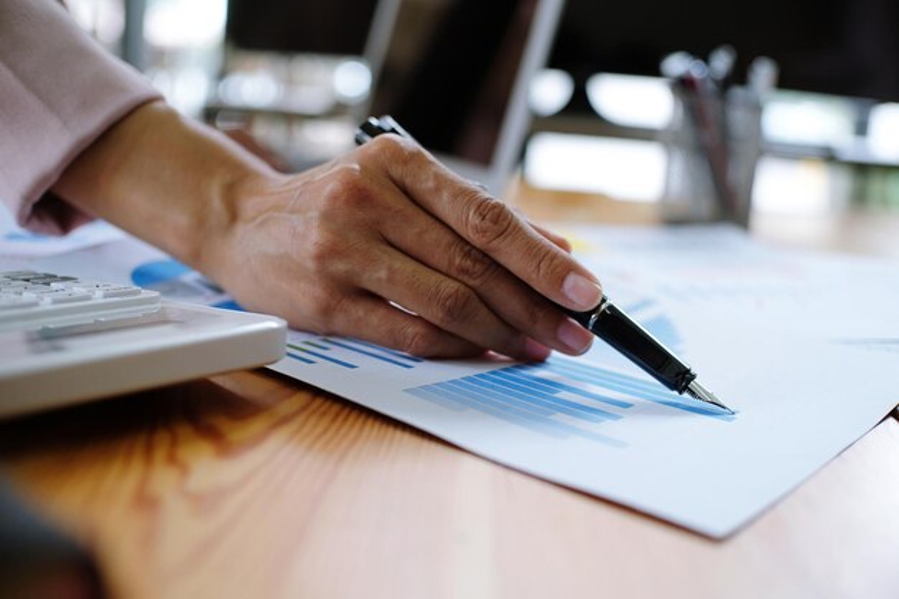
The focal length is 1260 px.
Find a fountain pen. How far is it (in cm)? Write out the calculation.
Pixel: (603, 315)
Endpoints: (365, 122), (733, 412)
Apparent size = √((733 − 365)² + (412 − 122)²) = 469 px
Physical size ≈ 13.5 cm
Distance from the camera = focal length × physical size / apparent size = 1260 × 13.5 / 469 = 36.3 cm
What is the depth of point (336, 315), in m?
0.403
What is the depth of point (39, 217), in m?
0.460
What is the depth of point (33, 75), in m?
0.420
